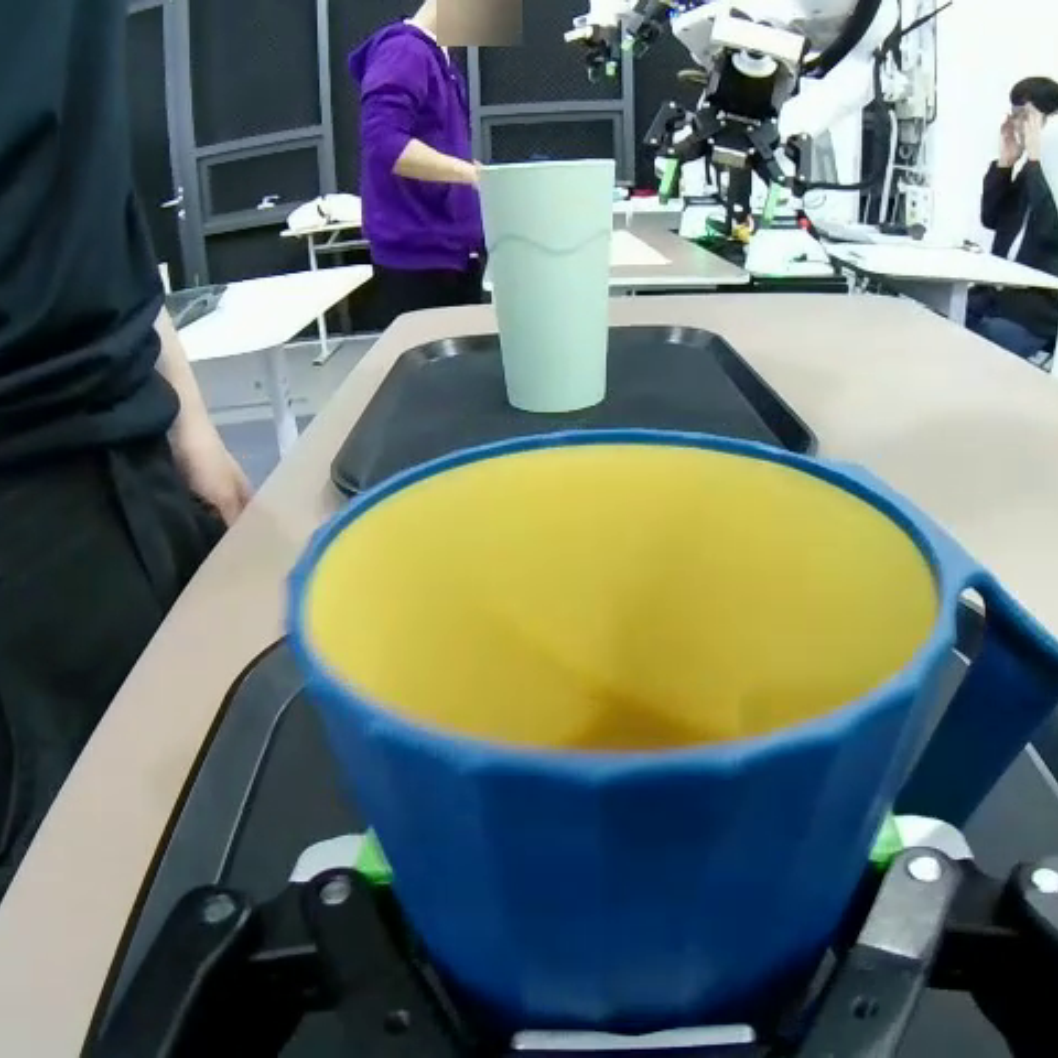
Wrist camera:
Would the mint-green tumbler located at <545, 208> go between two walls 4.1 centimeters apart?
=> nope
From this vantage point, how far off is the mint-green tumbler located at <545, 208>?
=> 17.2 inches
